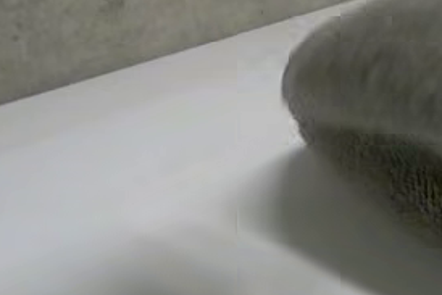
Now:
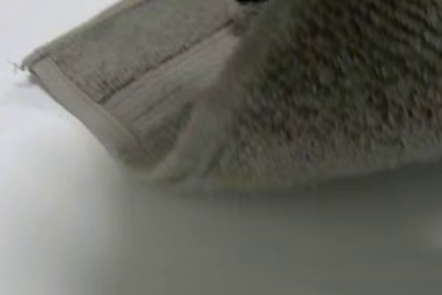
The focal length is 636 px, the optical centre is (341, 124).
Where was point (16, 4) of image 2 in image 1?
[46, 245]
